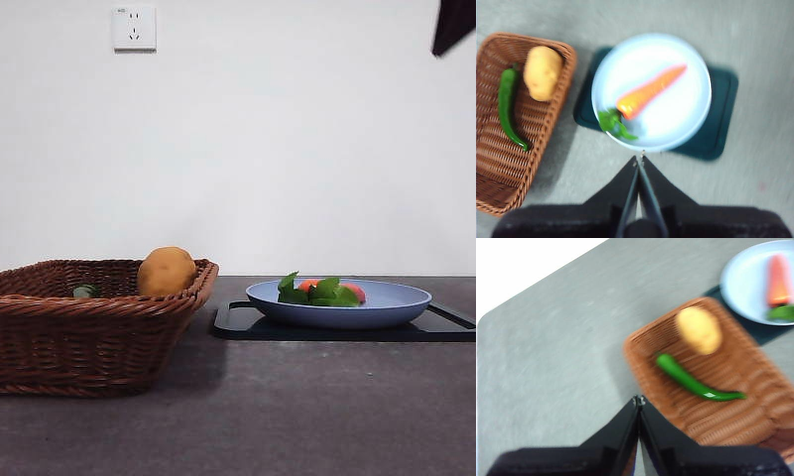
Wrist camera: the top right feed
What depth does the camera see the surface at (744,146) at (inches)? In camera coordinates, the surface at (744,146) has a depth of 14.2 in.
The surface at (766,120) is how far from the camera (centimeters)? The depth of the surface at (766,120) is 36.7 cm.
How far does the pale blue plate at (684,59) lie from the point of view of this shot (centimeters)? Seen from the camera, the pale blue plate at (684,59) lies at a depth of 39.2 cm.
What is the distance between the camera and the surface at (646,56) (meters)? Looking through the camera, the surface at (646,56) is about 0.411 m away.
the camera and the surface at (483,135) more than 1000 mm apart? no
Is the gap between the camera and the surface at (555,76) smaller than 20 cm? no
